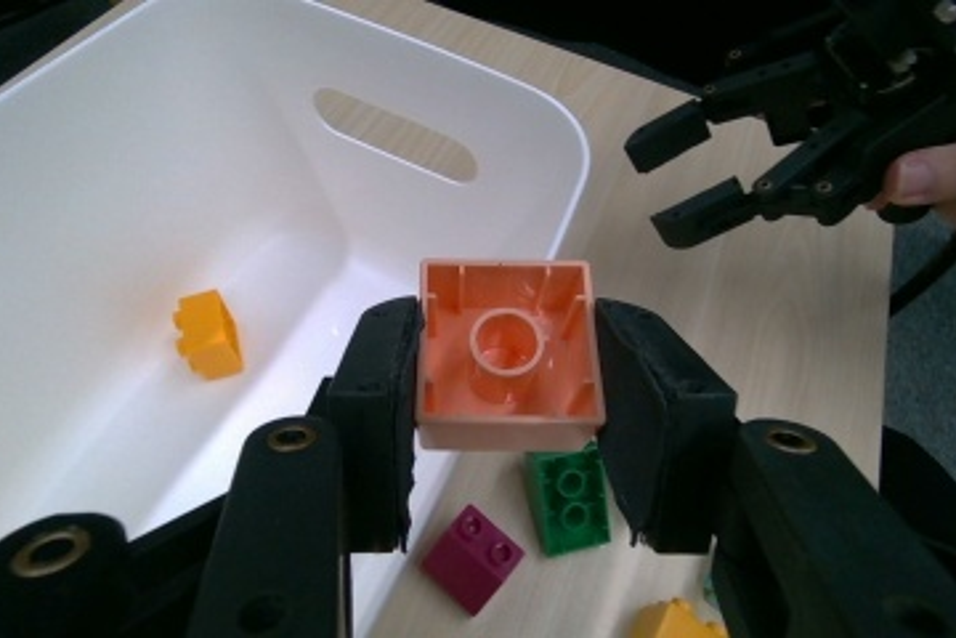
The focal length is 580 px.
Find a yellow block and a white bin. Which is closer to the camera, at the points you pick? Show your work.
Yellow block: at (208, 333), depth ~ 27.2 cm
White bin: at (57, 237), depth ~ 22.5 cm
Depths: 22.5 < 27.2
Answer: white bin
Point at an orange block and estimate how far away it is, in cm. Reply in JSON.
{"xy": [508, 354], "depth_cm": 11.0}
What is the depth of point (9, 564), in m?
0.054
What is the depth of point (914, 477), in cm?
37.7
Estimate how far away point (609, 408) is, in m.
0.092
